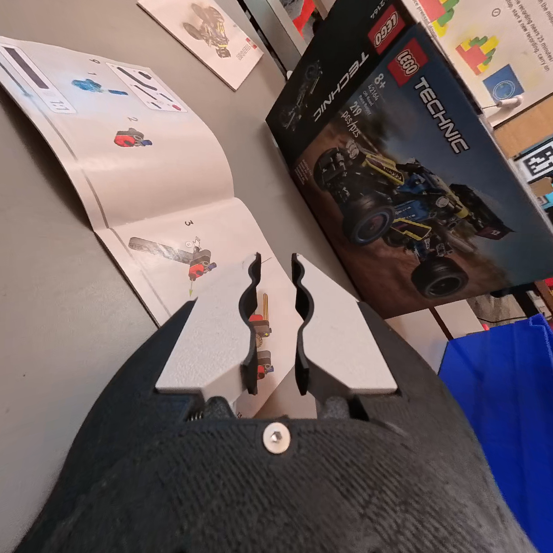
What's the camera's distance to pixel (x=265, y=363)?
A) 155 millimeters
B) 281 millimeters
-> A)
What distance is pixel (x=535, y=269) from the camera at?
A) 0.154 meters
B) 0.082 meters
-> A)
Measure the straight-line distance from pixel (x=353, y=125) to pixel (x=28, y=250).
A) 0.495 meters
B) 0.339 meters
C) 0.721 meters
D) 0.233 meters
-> D)
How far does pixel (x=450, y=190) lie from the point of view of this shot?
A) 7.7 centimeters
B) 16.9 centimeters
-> B)
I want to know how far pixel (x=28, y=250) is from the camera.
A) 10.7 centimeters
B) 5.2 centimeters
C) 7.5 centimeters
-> A)
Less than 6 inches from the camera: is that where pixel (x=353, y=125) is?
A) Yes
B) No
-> B)
